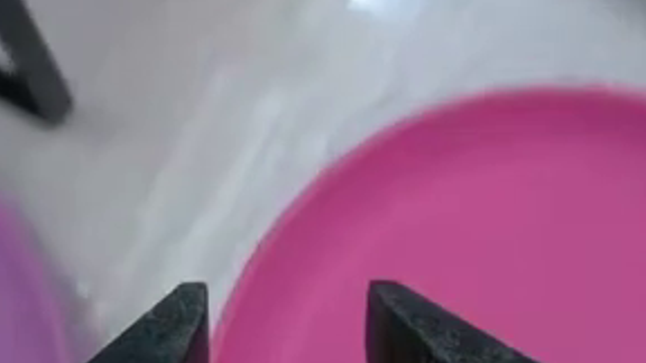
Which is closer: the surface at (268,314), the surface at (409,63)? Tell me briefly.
The surface at (268,314) is closest.

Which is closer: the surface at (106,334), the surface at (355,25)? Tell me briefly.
The surface at (106,334) is closest.

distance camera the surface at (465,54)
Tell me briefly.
It's about 0.256 m away.

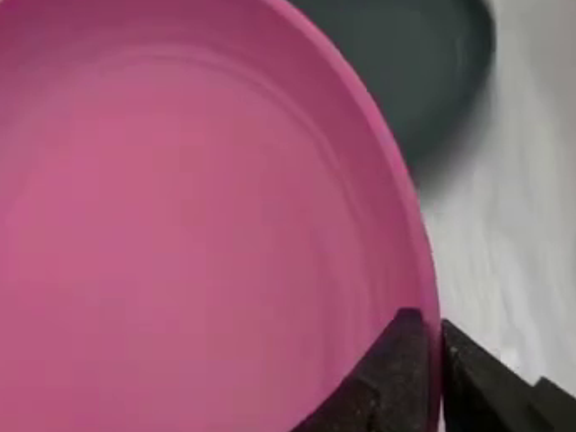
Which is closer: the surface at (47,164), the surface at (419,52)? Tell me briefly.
The surface at (47,164) is closest.

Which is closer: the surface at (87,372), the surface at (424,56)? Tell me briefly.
The surface at (87,372) is closest.

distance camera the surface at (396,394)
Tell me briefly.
It's about 0.068 m away.

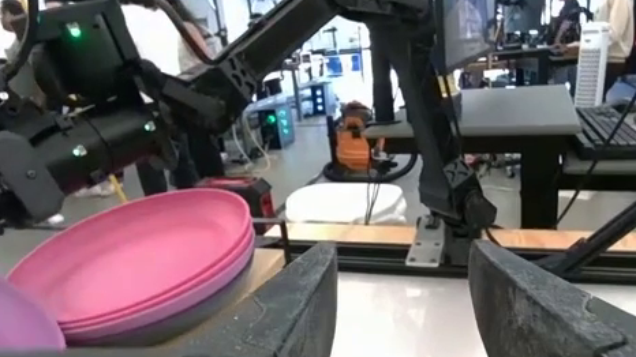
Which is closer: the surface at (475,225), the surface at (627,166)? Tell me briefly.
The surface at (475,225) is closest.

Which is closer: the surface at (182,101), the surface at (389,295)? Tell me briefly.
The surface at (182,101) is closest.

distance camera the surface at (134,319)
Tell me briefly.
It's about 0.304 m away.

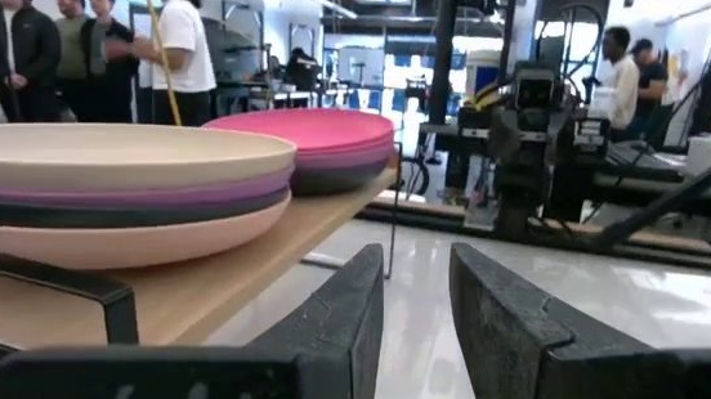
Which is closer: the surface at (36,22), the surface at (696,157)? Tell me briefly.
The surface at (696,157) is closest.

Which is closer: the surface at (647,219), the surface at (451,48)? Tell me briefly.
The surface at (647,219) is closest.

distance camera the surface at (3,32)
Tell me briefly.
It's about 3.028 m away.

